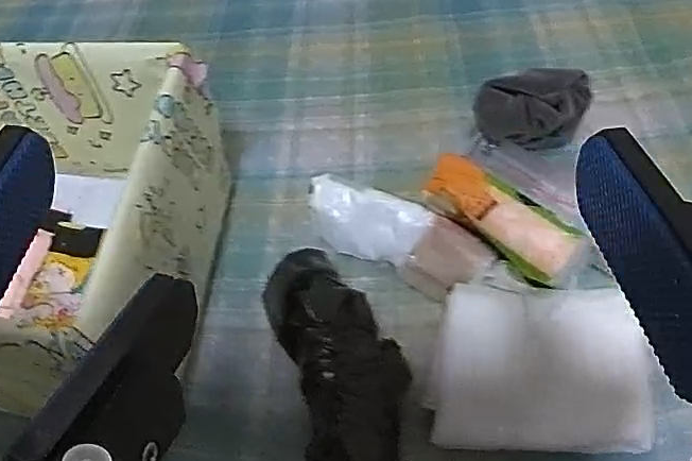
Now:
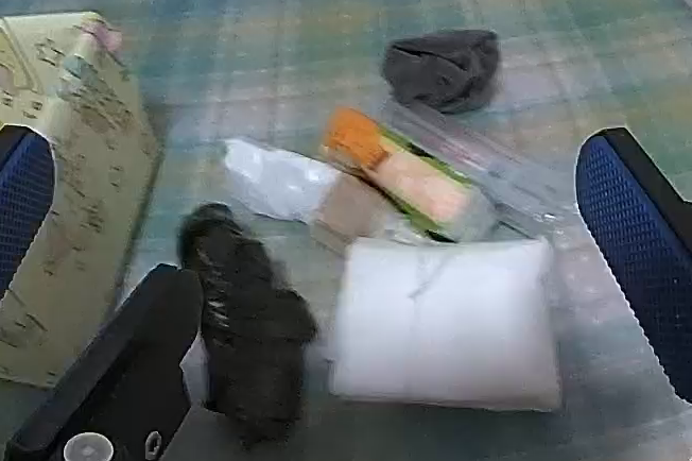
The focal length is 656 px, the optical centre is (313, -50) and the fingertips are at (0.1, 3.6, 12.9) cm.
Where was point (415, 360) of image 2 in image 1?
[514, 407]
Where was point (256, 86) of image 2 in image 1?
[331, 114]
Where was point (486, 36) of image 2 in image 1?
[579, 77]
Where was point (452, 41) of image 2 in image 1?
[548, 82]
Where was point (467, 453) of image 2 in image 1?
out of view
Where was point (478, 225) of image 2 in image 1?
[576, 272]
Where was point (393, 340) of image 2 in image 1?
[492, 387]
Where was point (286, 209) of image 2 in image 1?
[373, 250]
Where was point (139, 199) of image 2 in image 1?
[216, 236]
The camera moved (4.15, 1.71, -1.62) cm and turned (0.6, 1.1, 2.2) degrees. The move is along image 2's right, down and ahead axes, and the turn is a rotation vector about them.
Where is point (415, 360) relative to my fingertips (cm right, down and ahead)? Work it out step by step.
In image 1: (514, 407)
Lens distortion: too large to triangulate
Depth ≈ 20.1 cm
Right of the camera ≈ 3.7 cm
Down from the camera ≈ 14.8 cm
Offset = (right, down, depth) - fingertips = (3.7, 14.8, 20.1) - (0.1, 3.6, 12.9) = (3.6, 11.2, 7.2) cm
Between the fingers? no
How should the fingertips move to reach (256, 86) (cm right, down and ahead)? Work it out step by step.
In image 1: (331, 114)
Lens distortion: small
Corrected for the turn = (331, 114) rotated by (-0.6, -1.1, -2.2) degrees = (325, 121)
Disparity in x = 325 - 256 = 69 px
Pixels from centre = 325 - 313 = 12 px
Depth = (focal length * move right - pixels from centre * move ahead) / disparity = (656 * 4.15 - 12 * (-1.62)) / 69 = (2722.4 - (-19.44)) / 69 = 2741.84 / 69 = 39.7 cm
Right of the camera ≈ -3.5 cm
Down from the camera ≈ 8.4 cm
Offset = (right, down, depth) - fingertips = (-3.5, 8.4, 39.7) - (0.1, 3.6, 12.9) = (-3.6, 4.8, 26.8) cm
Between the fingers? no
